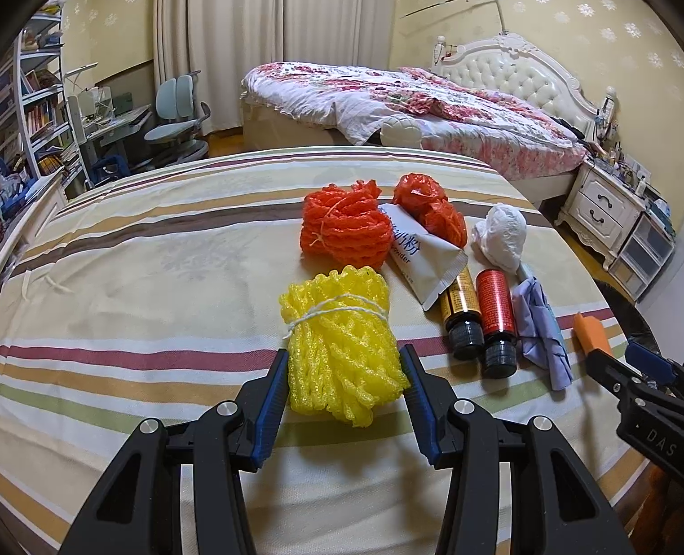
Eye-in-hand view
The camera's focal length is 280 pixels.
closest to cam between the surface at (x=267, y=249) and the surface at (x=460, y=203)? The surface at (x=267, y=249)
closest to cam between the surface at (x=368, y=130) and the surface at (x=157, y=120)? The surface at (x=368, y=130)
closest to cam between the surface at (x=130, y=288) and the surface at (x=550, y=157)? The surface at (x=130, y=288)
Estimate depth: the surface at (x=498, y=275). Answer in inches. ~6 in
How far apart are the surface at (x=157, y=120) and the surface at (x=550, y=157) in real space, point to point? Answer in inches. ~115 in
